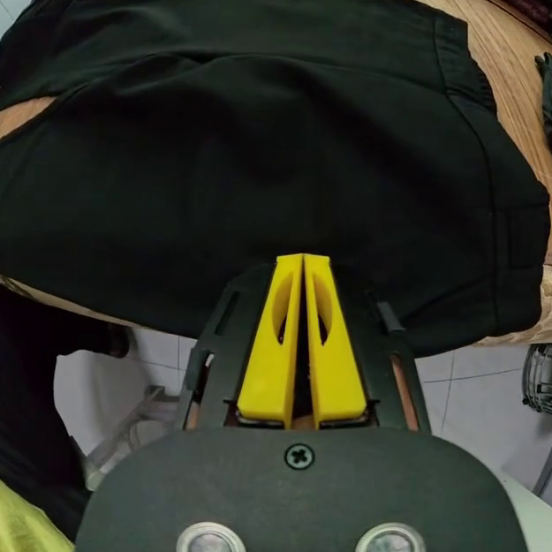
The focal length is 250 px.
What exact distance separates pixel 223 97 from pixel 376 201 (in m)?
0.128

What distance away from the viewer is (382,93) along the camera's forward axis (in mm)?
140

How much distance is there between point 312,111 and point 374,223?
0.287 ft

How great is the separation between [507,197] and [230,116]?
0.219 m

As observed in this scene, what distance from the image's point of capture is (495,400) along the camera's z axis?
1.809 feet

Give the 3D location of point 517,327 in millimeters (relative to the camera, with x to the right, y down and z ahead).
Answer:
(185, 42, 128)

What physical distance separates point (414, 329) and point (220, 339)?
0.411ft

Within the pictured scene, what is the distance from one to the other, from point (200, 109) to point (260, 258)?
4.76 inches

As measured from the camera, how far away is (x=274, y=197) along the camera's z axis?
146mm

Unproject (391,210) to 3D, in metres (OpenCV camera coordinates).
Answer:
(0.072, -0.041, 0.139)

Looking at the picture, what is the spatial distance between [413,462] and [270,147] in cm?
16.7

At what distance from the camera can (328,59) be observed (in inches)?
5.56

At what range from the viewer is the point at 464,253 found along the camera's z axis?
13.3 cm

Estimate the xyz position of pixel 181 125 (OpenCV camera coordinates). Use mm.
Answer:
(-73, -109, 156)

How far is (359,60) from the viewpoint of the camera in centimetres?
14.0

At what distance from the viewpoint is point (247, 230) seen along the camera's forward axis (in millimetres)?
149

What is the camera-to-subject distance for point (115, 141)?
16.6 cm

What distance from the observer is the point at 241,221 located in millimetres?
149
